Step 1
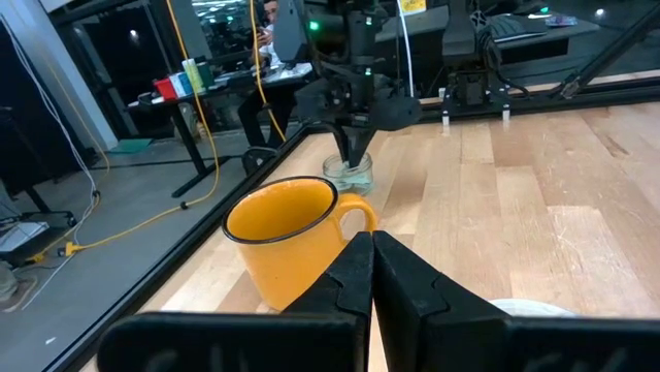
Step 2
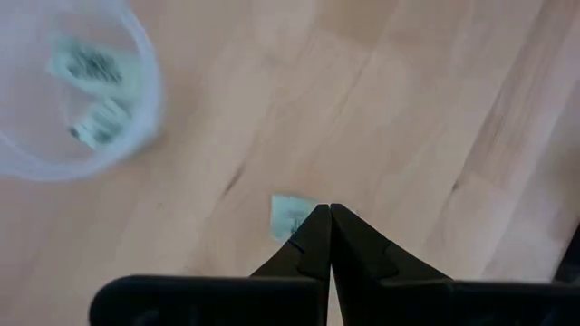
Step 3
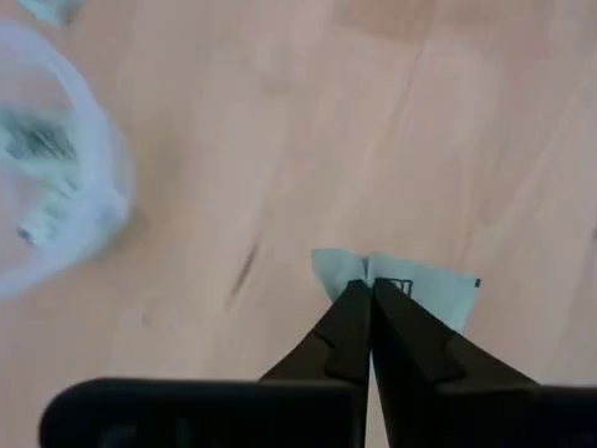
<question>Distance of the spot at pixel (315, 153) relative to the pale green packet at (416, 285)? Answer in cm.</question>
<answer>I get 9.4 centimetres.</answer>
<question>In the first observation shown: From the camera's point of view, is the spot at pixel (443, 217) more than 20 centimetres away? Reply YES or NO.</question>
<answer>YES.</answer>
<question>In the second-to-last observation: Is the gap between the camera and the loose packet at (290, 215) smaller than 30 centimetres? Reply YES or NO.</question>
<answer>YES.</answer>
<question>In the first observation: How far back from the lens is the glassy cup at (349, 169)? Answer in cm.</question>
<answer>Estimated at 47.9 centimetres.</answer>
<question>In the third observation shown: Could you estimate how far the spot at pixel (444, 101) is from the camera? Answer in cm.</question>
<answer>Close to 18.0 centimetres.</answer>
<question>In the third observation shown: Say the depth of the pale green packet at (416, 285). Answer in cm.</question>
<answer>Its depth is about 11.1 centimetres.</answer>
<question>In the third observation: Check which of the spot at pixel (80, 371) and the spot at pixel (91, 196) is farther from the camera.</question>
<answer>The spot at pixel (80, 371).</answer>
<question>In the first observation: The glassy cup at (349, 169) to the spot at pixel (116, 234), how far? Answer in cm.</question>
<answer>The distance is about 273.9 centimetres.</answer>
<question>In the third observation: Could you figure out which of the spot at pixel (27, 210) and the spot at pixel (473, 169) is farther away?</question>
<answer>That would be the spot at pixel (27, 210).</answer>
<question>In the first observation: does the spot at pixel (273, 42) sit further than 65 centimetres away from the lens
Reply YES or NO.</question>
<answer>NO.</answer>
